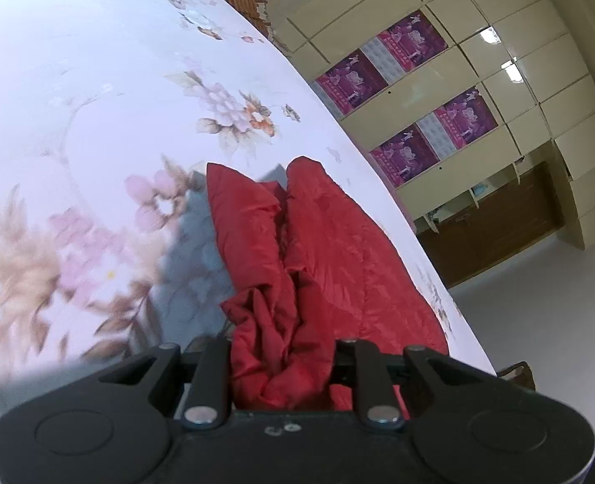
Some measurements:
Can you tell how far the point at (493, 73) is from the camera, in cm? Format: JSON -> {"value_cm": 181.0}
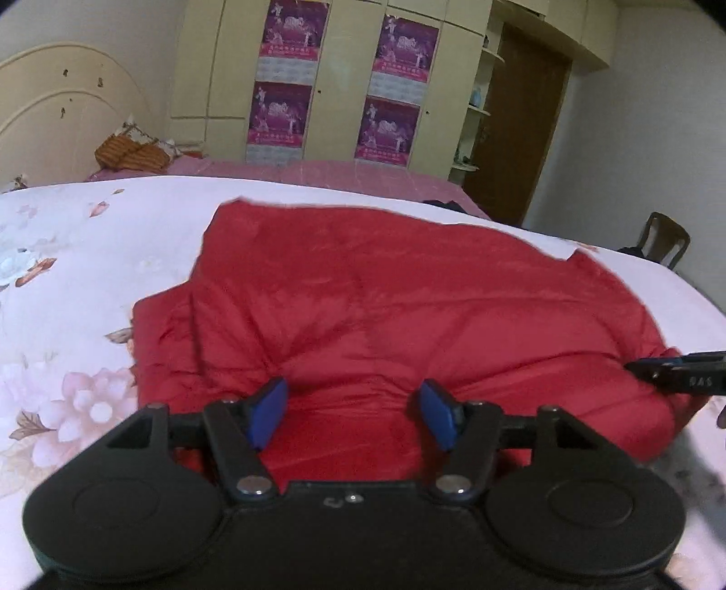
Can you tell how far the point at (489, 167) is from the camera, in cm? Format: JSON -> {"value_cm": 271.7}
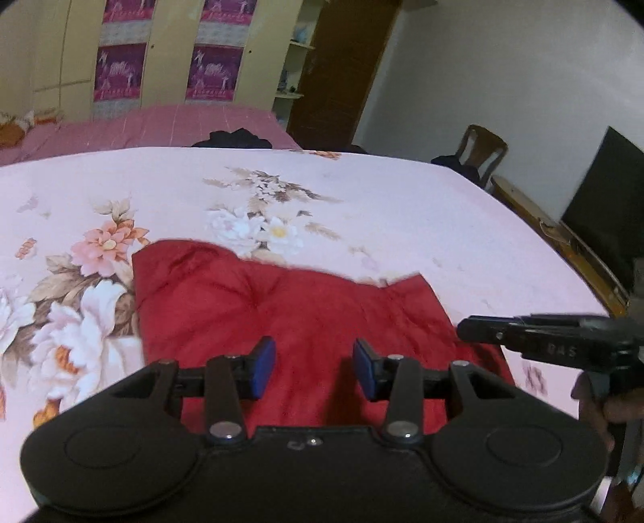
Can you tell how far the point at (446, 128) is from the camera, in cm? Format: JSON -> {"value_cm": 215.4}
